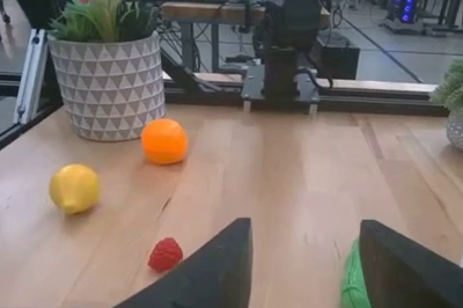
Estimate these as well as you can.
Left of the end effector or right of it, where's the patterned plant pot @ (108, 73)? left
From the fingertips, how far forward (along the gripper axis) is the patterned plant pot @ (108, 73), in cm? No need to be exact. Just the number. 37
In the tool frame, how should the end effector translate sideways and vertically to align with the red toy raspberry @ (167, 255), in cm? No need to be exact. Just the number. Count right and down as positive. [-9, 11]
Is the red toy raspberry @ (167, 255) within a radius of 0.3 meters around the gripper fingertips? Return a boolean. True
